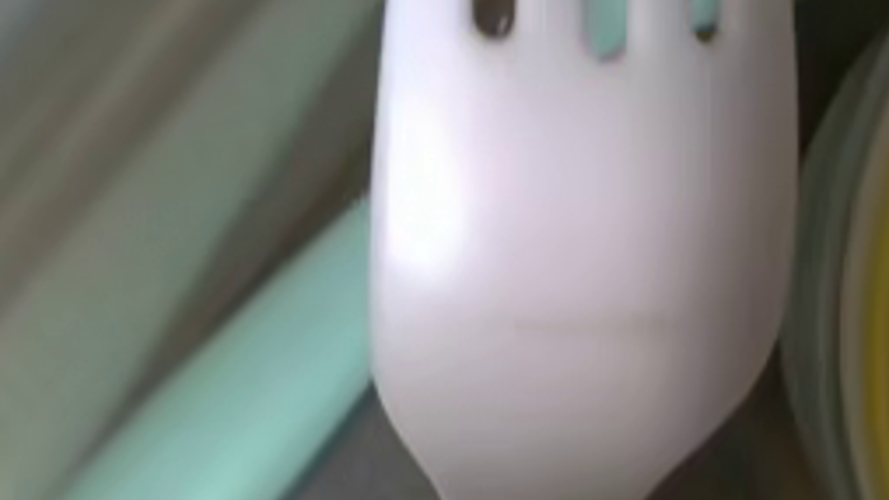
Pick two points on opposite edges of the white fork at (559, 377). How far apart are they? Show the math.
True size ~ 3.0 cm
Endpoints: (376, 372), (750, 384)
Apparent size = sqrt((750 - 376)**2 + (384 - 372)**2) = 374 px
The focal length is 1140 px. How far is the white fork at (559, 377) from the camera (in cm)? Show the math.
Depth = focal length * true size / apparent size = 1140 * 3.0 / 374 = 9.1 cm
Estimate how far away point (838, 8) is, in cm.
15.2
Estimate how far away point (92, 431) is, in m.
0.153
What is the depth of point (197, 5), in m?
0.147
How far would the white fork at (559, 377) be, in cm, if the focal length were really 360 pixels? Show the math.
Depth = focal length * true size / apparent size = 360 * 3.0 / 374 = 2.9 cm
